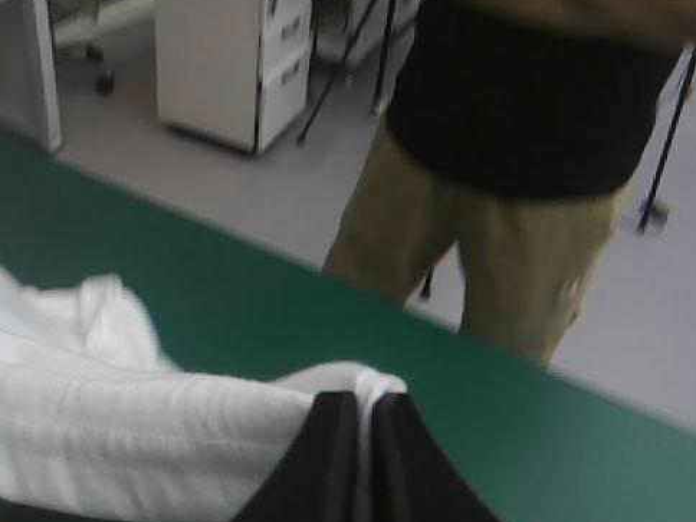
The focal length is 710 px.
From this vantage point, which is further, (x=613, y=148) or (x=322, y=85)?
(x=322, y=85)

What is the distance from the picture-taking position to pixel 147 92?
2814 millimetres

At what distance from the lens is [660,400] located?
178.0 cm

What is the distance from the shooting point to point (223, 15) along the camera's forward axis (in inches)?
88.68

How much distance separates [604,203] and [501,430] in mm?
319

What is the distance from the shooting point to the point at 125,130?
2.582m

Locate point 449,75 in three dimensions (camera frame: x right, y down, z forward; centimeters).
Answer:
(11.5, -21.1, 80.7)

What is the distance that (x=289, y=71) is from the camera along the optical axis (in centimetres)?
252.0

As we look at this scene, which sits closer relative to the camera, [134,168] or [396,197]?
[396,197]

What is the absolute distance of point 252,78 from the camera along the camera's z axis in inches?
92.49

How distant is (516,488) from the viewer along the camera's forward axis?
633 millimetres

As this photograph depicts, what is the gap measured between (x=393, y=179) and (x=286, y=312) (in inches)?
11.32

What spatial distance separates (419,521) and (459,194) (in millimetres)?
852

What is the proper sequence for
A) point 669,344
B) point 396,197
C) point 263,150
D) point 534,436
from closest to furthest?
point 534,436 < point 396,197 < point 669,344 < point 263,150

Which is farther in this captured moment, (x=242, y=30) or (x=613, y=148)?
(x=242, y=30)

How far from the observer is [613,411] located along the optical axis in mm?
721

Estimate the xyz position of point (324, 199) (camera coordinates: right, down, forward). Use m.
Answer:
(-0.081, -0.211, 2.415)

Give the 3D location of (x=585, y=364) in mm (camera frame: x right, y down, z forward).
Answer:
(617, 269, 1845)

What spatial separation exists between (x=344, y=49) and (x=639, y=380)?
70.39 inches

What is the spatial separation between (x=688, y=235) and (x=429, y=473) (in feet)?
8.406

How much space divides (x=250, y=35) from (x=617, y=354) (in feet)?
4.765

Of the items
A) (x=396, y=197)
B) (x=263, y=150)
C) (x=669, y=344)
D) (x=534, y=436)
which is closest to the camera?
(x=534, y=436)

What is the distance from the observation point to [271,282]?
2.628 ft
